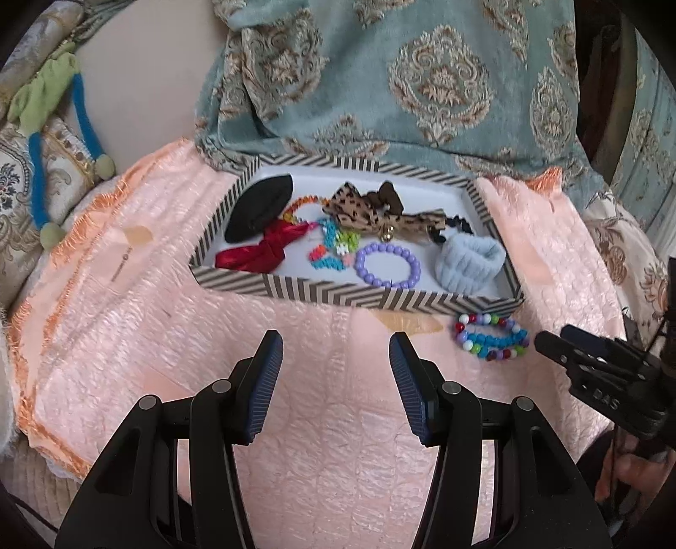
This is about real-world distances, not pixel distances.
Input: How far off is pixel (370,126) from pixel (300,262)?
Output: Roughly 30.6 centimeters in a straight line.
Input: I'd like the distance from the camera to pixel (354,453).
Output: I'd say 15.5 centimeters.
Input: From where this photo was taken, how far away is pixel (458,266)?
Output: Pixel (458,266) sits about 22.8 centimeters away.
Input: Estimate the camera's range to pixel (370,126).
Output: Pixel (370,126) sits about 40.7 centimeters away.
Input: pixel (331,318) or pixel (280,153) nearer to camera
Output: Pixel (331,318), I think.
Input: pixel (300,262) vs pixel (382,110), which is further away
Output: Pixel (382,110) sits farther back.
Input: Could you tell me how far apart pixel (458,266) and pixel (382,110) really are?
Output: Around 33.2 centimeters, point to point.
